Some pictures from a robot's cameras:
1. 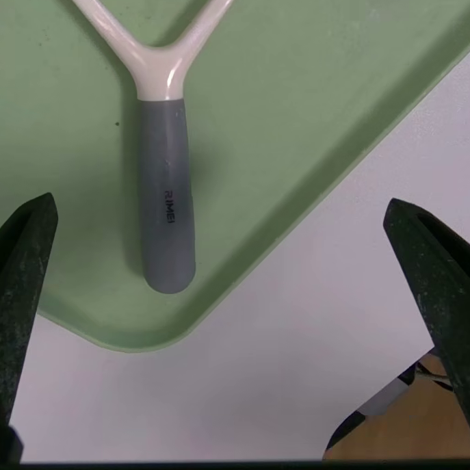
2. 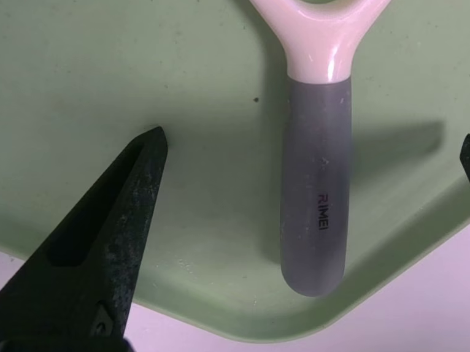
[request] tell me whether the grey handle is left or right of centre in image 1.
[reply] Left.
